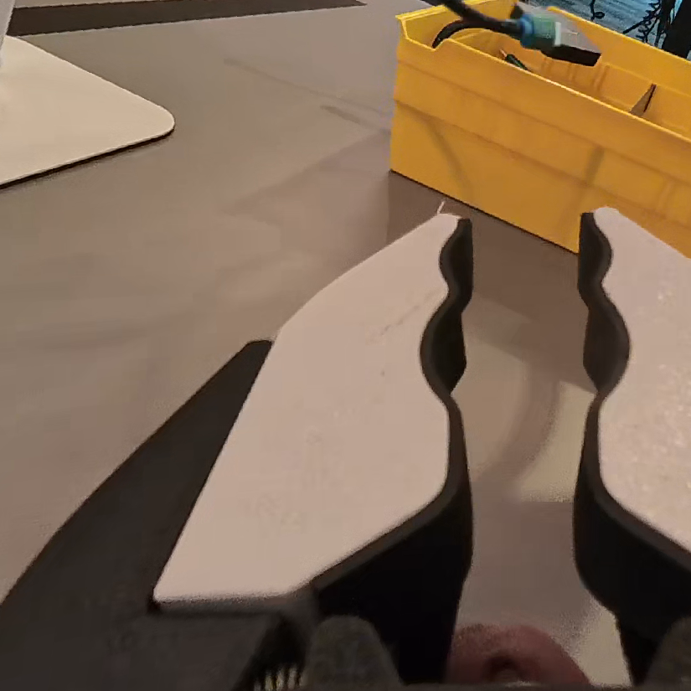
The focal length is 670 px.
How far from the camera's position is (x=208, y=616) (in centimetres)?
7.0

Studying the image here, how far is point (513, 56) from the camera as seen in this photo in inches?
21.24

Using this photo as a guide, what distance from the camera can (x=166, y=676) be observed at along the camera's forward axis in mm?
66

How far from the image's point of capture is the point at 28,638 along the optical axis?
0.072 m

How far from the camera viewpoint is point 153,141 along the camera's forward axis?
1.440ft

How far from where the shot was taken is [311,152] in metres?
0.462

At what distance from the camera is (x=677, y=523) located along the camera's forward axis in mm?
64

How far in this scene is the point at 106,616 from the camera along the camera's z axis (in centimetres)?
7.2

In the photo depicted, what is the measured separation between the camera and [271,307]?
0.335 metres
